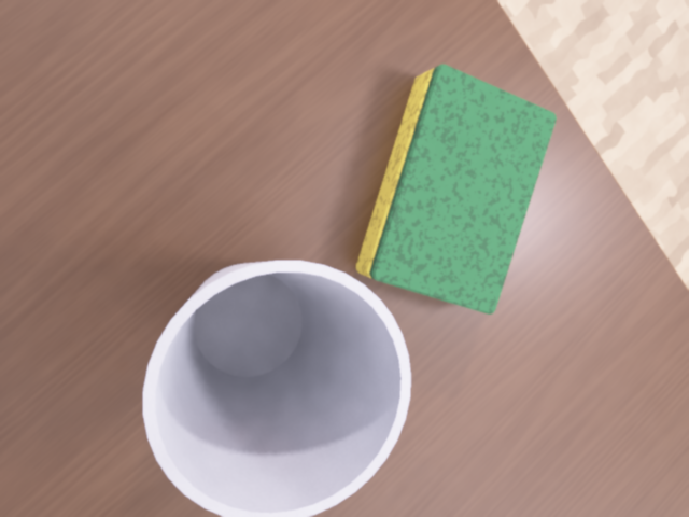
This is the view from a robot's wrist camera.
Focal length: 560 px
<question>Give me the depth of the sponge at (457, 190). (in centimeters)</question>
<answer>From the viewpoint of this photo, the sponge at (457, 190) is 23.7 cm away.</answer>
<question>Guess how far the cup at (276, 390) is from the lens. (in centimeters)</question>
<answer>The camera sees the cup at (276, 390) at a depth of 22.8 cm.</answer>
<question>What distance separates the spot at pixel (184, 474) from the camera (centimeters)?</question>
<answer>The camera is separated from the spot at pixel (184, 474) by 15.1 cm.</answer>
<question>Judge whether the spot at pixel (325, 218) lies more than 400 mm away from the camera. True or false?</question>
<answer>False</answer>
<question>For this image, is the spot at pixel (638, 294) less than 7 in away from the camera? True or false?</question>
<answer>False</answer>
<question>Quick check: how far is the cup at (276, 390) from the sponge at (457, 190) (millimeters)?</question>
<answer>As the crow flies, the cup at (276, 390) to the sponge at (457, 190) is 112 mm.</answer>
